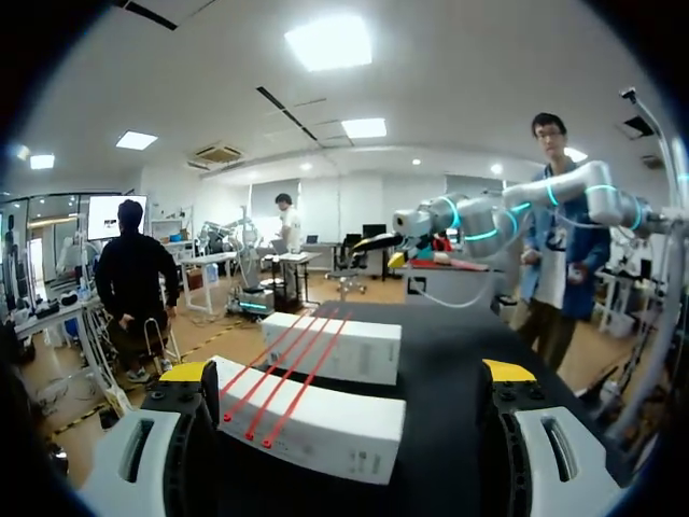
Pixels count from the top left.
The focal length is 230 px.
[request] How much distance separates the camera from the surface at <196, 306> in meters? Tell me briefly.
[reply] The distance between the lens and the surface at <196, 306> is 2.72 metres.
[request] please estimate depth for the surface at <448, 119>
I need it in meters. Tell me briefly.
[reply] From the lens, the surface at <448, 119> is about 2.42 metres away.
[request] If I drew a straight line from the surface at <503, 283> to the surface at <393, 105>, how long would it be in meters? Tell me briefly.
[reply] A string stretched from the surface at <503, 283> to the surface at <393, 105> would measure 2.47 metres.
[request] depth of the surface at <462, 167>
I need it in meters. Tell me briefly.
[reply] The surface at <462, 167> is at a depth of 4.04 metres.
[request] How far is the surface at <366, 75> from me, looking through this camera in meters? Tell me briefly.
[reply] From the lens, the surface at <366, 75> is about 1.66 metres away.
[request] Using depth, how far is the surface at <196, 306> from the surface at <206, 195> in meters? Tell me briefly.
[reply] Going straight from the surface at <196, 306> to the surface at <206, 195> covers 3.13 metres.
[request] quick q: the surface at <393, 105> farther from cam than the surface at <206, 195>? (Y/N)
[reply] N.
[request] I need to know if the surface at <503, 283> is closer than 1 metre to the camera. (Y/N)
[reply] N.
